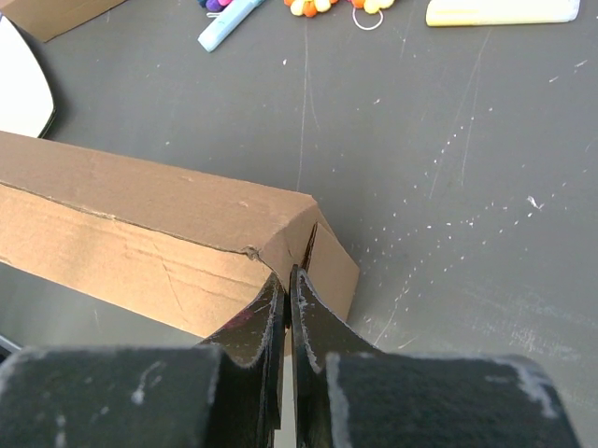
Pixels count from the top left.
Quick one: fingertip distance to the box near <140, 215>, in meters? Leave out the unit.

0.068

